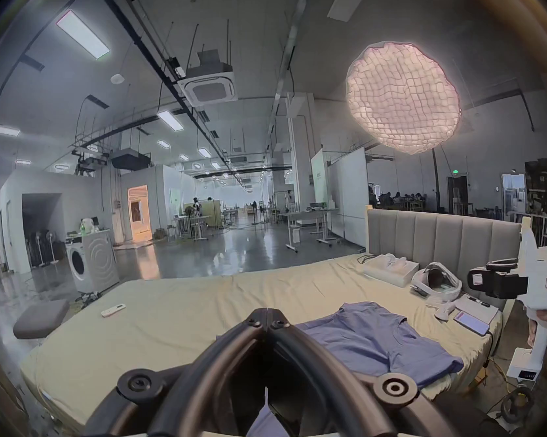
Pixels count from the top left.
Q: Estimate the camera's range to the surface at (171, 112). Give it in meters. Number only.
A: 3.69
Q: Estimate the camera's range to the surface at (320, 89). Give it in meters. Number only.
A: 5.68
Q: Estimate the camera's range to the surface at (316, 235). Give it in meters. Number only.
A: 4.82
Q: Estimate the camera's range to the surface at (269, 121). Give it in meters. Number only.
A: 7.21
